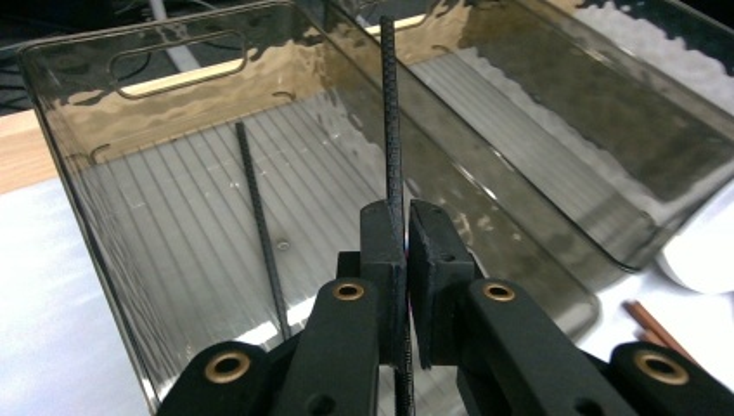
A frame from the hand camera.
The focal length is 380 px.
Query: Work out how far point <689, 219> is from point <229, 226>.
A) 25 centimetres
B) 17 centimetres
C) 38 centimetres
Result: A) 25 centimetres
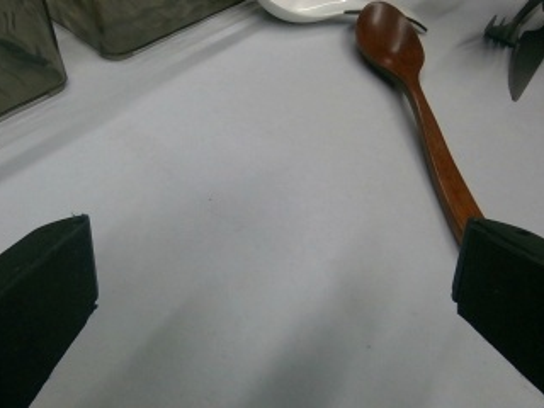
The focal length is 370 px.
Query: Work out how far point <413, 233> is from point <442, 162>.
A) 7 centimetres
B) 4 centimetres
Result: B) 4 centimetres
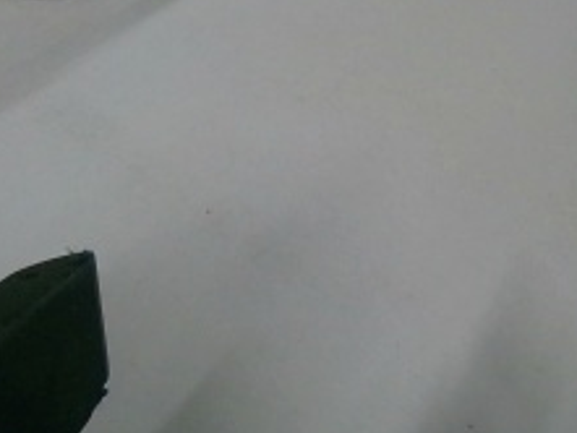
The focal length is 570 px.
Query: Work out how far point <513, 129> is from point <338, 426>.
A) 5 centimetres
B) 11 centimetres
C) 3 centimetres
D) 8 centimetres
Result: B) 11 centimetres
